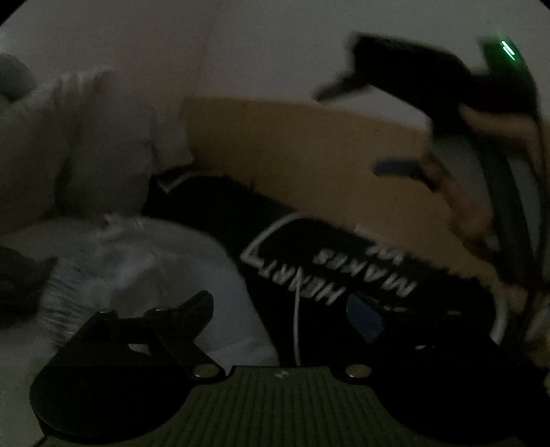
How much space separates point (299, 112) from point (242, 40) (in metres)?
0.508

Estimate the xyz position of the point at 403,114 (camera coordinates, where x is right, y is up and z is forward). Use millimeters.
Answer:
(283, 283, 517)

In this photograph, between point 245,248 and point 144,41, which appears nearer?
point 245,248

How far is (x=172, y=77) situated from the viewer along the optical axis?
89.0 centimetres

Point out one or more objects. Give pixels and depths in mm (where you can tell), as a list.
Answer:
- white bed (20,330)
- black garment (309,247): 419 mm
- pale grey-blue garment (165,269)

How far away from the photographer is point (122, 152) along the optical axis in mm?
483

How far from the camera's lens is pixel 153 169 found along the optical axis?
55.4 cm

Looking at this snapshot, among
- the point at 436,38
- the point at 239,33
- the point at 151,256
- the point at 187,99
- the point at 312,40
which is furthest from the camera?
the point at 187,99

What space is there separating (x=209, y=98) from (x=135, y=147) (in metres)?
0.512

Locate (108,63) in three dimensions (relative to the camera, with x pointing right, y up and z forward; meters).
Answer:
(-0.683, 0.658, 0.652)

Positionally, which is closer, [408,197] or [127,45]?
[408,197]

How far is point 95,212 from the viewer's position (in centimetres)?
50.1

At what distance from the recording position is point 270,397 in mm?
50

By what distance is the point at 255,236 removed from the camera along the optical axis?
482mm

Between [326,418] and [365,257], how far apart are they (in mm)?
351

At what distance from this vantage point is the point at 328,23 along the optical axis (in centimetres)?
58.6

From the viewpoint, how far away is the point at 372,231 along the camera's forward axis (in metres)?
0.557

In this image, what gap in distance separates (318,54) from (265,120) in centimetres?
26.9
